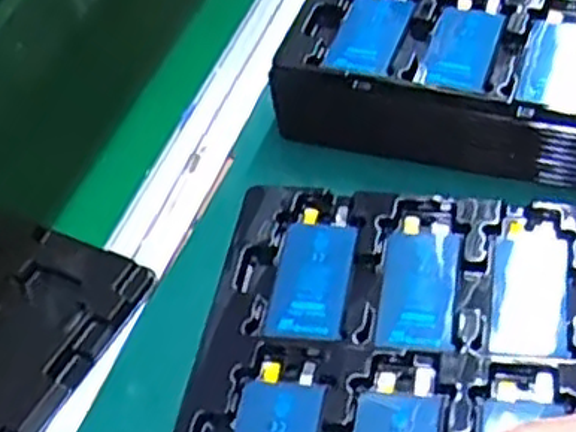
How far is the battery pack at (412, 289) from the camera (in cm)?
49.7
